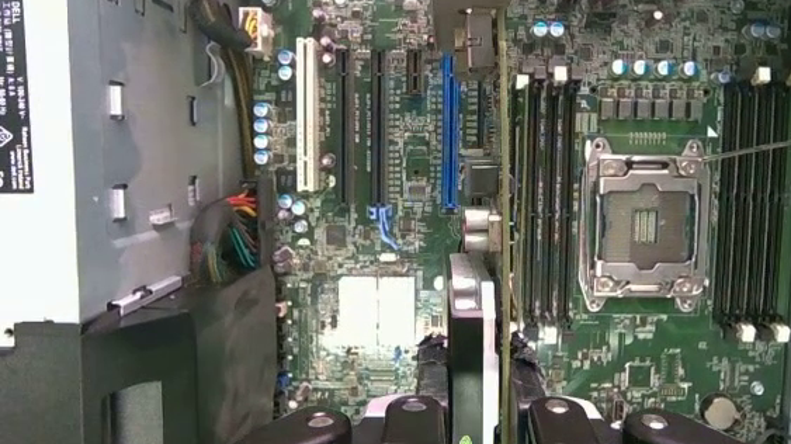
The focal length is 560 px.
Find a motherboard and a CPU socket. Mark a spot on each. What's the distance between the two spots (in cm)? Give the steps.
Motherboard: at (654, 80), depth ≈ 32.1 cm
CPU socket: at (644, 204), depth ≈ 32.5 cm
Difference in the image plane ≈ 7.2 cm
Depth difference = 32.5 − 32.1 = 0.4 cm
Total distance = √(difference in the image plane² + depth difference²) = √(7.2² + 0.4²) = 7.2 cm
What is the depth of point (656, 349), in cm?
33.4
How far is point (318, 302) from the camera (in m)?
0.33
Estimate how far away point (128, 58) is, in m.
0.21
